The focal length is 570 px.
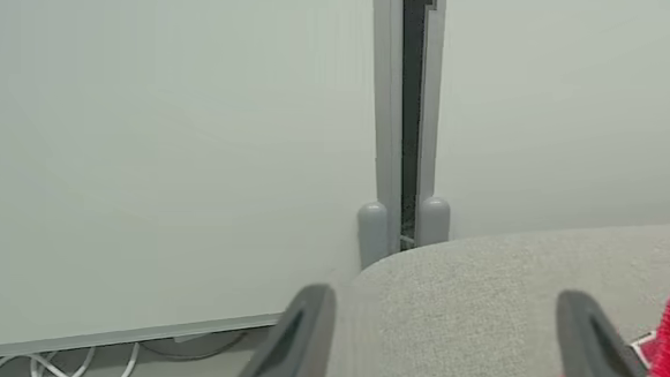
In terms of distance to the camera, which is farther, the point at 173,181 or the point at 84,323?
the point at 84,323

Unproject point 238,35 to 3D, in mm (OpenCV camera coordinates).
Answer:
(-93, -151, 622)

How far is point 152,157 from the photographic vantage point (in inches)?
26.59

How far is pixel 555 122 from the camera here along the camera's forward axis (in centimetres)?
68.7

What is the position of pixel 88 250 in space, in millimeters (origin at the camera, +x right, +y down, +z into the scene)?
(-286, 77, 723)

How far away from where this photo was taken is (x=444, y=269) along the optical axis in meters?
0.41

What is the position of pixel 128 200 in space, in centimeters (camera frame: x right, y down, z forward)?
(-23.0, 1.6, 69.7)

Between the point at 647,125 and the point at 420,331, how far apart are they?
52.3 centimetres

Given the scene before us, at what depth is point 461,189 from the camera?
28.68 inches

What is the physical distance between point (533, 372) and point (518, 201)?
476 mm

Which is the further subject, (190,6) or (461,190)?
(461,190)

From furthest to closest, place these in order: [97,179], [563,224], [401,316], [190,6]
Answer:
[563,224], [97,179], [190,6], [401,316]

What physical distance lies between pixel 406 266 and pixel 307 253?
336 millimetres

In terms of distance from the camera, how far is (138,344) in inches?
33.70

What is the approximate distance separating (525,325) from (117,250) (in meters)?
0.54

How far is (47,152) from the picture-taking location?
665 mm

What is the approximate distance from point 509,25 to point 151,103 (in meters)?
0.39

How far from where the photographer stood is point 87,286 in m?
0.75

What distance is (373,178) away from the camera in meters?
0.71

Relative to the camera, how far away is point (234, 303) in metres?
0.78

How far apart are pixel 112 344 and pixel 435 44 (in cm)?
62.6

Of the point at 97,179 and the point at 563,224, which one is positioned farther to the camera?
the point at 563,224

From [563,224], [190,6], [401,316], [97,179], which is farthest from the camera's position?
[563,224]
